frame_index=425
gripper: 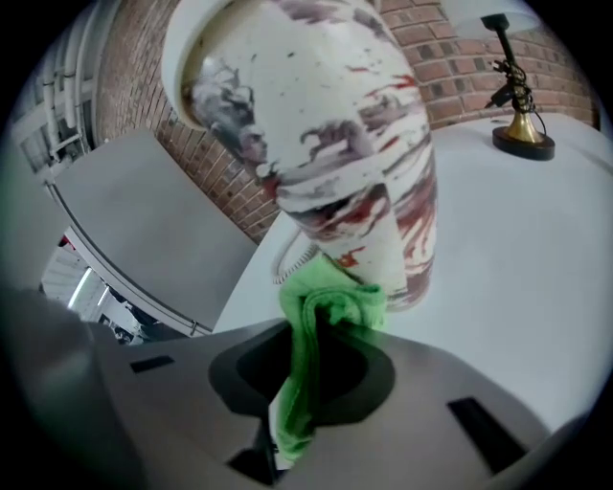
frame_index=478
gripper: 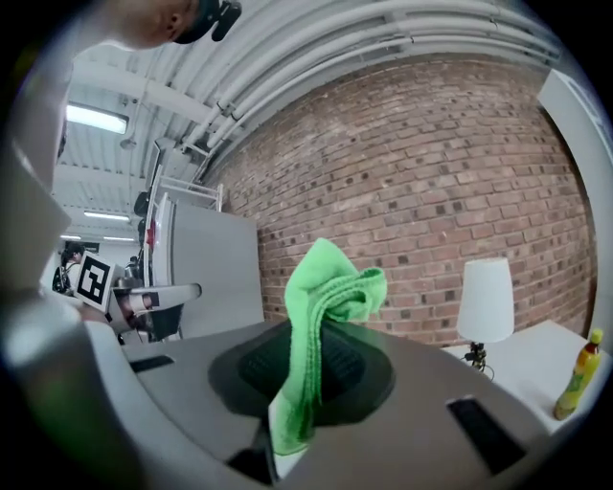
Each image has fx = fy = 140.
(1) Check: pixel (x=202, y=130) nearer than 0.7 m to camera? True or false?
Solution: False
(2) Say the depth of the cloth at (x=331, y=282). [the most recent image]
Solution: Along the camera's viewing axis, the cloth at (x=331, y=282) is 0.100 m out.
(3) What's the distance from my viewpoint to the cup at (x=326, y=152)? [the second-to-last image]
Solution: Along the camera's viewing axis, the cup at (x=326, y=152) is 0.028 m out.
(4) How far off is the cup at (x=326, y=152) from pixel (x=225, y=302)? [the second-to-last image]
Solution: Taking depth into account, pixel (x=225, y=302) and the cup at (x=326, y=152) are 0.721 m apart.
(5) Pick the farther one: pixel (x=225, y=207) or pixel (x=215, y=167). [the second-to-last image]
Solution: Of pixel (x=225, y=207) and pixel (x=215, y=167), the more distant from the viewpoint is pixel (x=225, y=207).
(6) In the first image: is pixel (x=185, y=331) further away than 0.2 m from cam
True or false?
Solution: True
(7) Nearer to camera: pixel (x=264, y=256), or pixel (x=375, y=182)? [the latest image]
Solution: From the camera's viewpoint, the closer of pixel (x=264, y=256) and pixel (x=375, y=182) is pixel (x=375, y=182).
